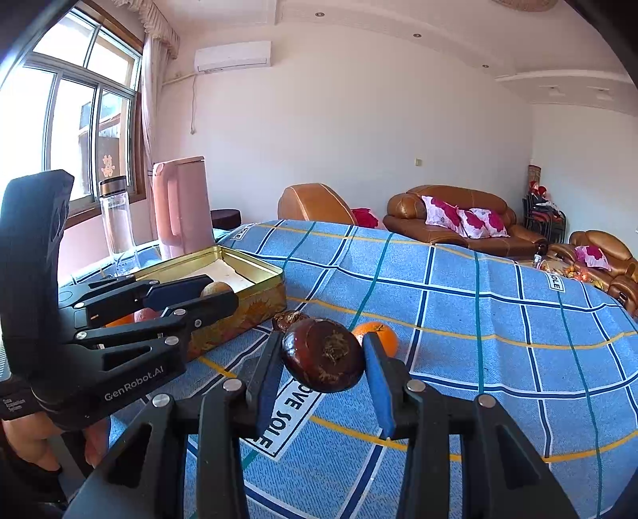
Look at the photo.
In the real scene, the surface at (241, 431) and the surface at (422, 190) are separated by 2.9 metres, point to point.
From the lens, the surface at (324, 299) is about 0.3 metres away.
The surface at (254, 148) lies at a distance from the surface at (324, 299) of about 2.4 metres.
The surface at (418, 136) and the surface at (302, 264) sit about 2.8 metres from each other.
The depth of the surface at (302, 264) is 0.4 metres.
